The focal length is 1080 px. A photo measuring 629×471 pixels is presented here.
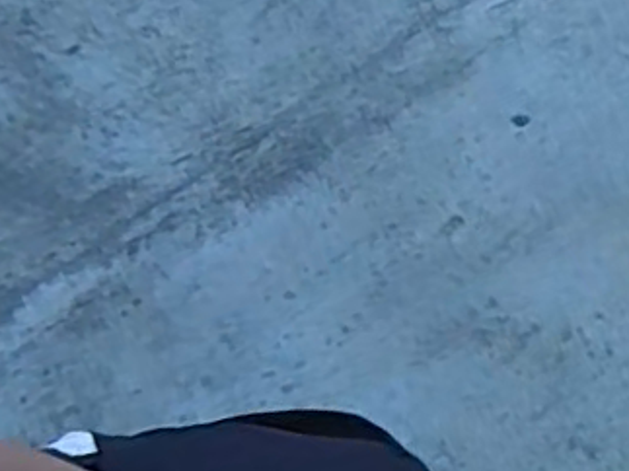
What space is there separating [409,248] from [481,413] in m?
0.155

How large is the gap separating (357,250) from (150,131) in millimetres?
235

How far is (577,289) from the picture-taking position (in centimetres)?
85.6

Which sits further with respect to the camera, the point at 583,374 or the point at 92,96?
the point at 92,96

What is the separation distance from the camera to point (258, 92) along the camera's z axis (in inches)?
39.88

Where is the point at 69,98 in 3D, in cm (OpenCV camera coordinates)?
(-22.4, -12.5, 104.9)

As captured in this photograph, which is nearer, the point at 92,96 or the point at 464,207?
the point at 464,207

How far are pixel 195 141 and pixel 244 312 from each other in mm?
184

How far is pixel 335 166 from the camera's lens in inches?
37.55

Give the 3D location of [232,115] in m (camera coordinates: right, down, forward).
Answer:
(-0.072, -0.107, 1.003)

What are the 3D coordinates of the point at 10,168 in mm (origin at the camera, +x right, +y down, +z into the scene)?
(-266, -58, 1007)

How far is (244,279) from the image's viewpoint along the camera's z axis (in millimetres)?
910

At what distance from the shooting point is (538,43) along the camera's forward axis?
1002 mm

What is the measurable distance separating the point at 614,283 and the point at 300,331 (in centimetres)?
25.7

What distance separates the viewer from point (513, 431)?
0.822 metres

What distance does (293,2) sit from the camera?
3.480 feet

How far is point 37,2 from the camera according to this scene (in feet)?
3.657

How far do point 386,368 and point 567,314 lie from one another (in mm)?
152

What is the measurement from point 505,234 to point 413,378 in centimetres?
14.8

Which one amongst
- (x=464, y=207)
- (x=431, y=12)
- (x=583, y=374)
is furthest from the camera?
(x=431, y=12)

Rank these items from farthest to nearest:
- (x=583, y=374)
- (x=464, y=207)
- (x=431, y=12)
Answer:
(x=431, y=12), (x=464, y=207), (x=583, y=374)

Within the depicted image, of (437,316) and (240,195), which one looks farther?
(240,195)

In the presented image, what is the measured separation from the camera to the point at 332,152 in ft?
3.159
